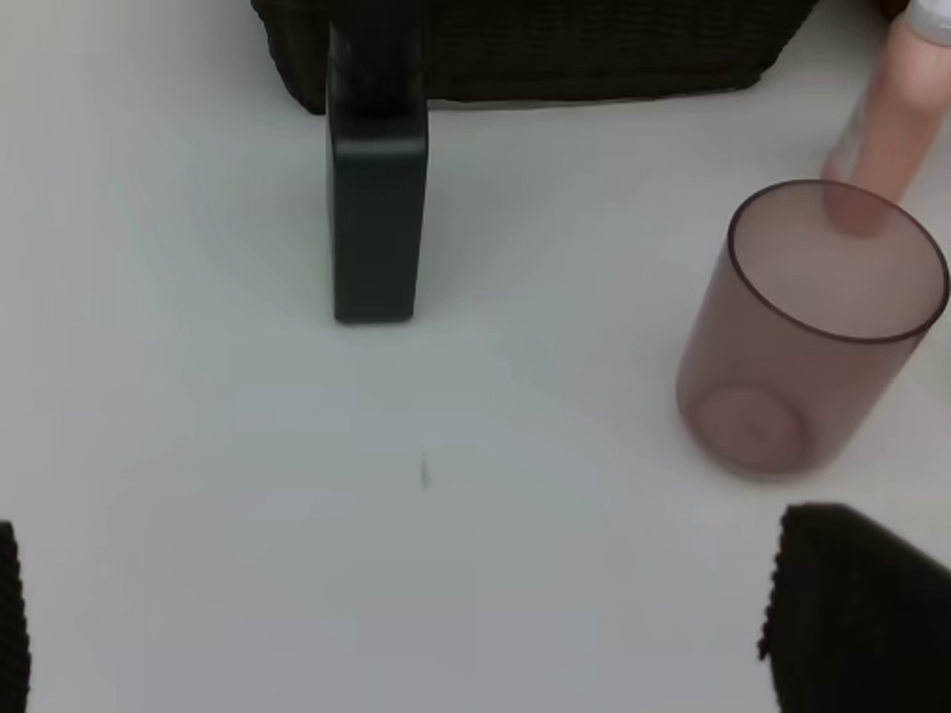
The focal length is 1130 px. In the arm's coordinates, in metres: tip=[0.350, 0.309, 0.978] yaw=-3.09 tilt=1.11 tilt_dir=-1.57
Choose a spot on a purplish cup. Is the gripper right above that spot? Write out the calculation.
Purplish cup: pixel (815, 330)
Going straight down, the gripper lands: below the image
Gap right in the image ≈ 0.151 m
Gap up in the image ≈ 0.154 m
Image right, in the arm's axes = (cos(yaw), sin(yaw)) = (cos(-3.09), sin(-3.09)) = (-0.999, -0.052)
Image up, in the arm's axes = (-sin(yaw), cos(yaw)) = (0.052, -0.999)
Move = gap right × image right + gap up × image up = 0.151 × (-0.999, -0.052) + 0.154 × (0.052, -0.999) = (-0.143, -0.162) m
Goal = tip + move = (0.350, 0.309) + (-0.143, -0.162) = (0.207, 0.147) m
Length of the move = √((-0.143)² + (-0.162)²) = 0.216 m
Lined up (within 0.02 m)? 0.216 ≥ 0.02, so no
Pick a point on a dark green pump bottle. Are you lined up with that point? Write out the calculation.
Dark green pump bottle: pixel (379, 199)
Going straight down, the gripper lands: below the image
Gap right in the image ≈ 0.020 m
Gap up in the image ≈ 0.221 m
Image right, in the arm's axes = (cos(yaw), sin(yaw)) = (cos(-3.09), sin(-3.09)) = (-0.999, -0.052)
Image up, in the arm's axes = (-sin(yaw), cos(yaw)) = (0.052, -0.999)
Move = gap right × image right + gap up × image up = 0.020 × (-0.999, -0.052) + 0.221 × (0.052, -0.999) = (-0.008, -0.222) m
Goal = tip + move = (0.350, 0.309) + (-0.008, -0.222) = (0.342, 0.087) m
Length of the move = √((-0.008)² + (-0.222)²) = 0.222 m
Lined up (within 0.02 m)? 0.222 ≥ 0.02, so no
